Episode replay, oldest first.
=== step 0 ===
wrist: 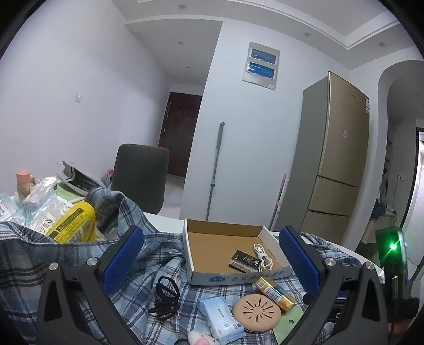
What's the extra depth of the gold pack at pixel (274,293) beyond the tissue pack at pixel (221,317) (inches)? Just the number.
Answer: 1.9
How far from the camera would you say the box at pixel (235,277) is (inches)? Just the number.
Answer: 10.1
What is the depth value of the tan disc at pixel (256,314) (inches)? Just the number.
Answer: 7.2
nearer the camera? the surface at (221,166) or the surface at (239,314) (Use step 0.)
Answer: surface at (239,314)
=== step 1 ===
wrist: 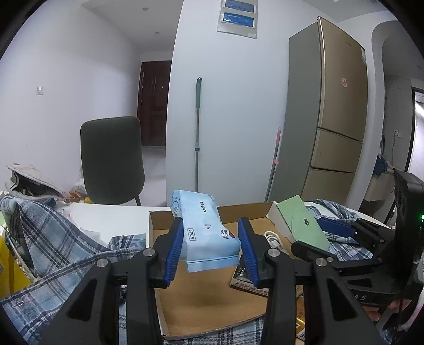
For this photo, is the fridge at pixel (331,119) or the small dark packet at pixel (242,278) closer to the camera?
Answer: small dark packet
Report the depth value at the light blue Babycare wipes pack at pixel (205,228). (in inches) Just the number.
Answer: 4.9
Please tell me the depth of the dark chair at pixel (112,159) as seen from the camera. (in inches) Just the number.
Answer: 30.1
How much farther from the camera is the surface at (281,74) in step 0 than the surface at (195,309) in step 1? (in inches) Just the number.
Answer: 43.9
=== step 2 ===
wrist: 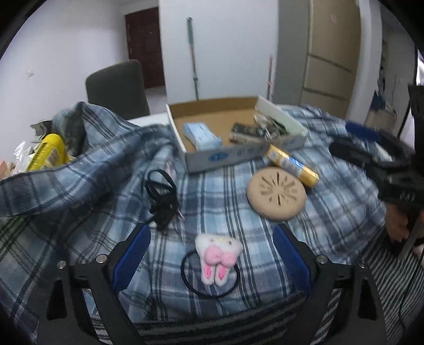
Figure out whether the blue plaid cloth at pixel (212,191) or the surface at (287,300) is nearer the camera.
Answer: surface at (287,300)
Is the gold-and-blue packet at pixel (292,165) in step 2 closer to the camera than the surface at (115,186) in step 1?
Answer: yes
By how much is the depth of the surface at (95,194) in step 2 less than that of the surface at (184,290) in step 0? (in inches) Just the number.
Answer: 2.2
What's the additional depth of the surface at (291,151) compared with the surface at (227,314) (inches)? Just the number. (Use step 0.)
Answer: 48.6
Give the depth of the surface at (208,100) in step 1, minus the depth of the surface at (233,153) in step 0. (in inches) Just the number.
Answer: -11.6
